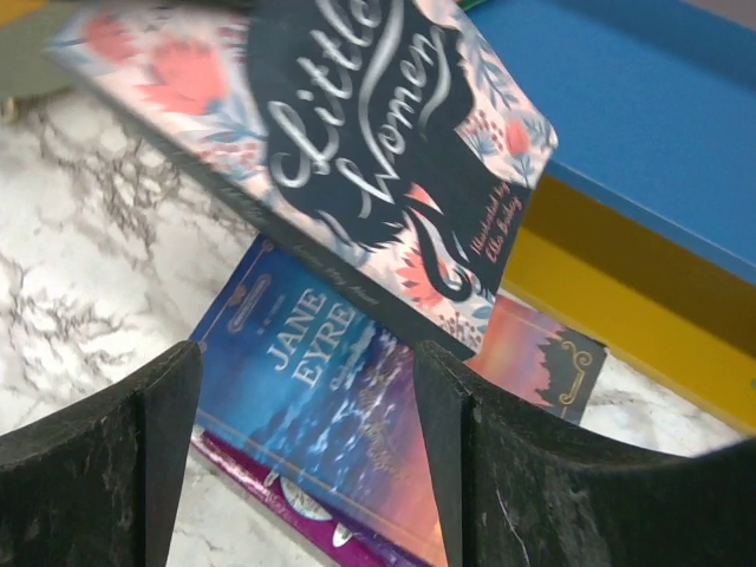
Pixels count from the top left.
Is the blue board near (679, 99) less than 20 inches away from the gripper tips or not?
Yes.
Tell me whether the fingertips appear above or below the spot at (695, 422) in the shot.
Above.
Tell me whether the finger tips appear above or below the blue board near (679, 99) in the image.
Below.
